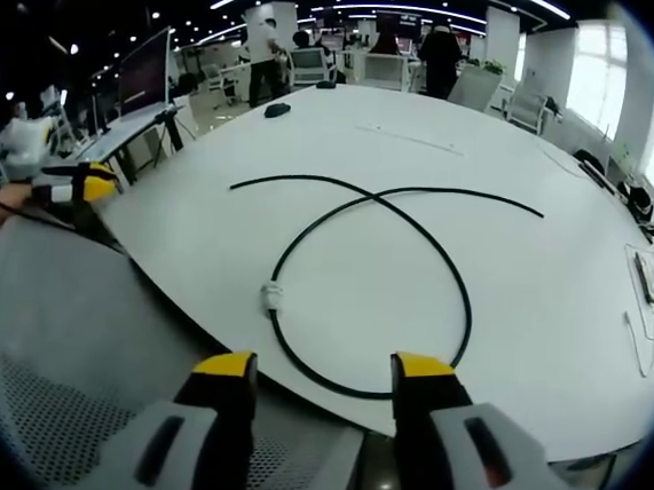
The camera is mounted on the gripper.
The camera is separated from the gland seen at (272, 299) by 24.3 centimetres.
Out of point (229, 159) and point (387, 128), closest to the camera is point (229, 159).
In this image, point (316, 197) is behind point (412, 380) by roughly 29.4 centimetres.
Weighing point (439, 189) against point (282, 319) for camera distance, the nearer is point (282, 319).
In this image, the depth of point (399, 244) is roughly 30.5 centimetres.
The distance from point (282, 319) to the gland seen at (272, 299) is 2.4 centimetres.
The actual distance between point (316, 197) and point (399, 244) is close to 15.2 centimetres.
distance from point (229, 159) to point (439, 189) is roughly 44.5 centimetres
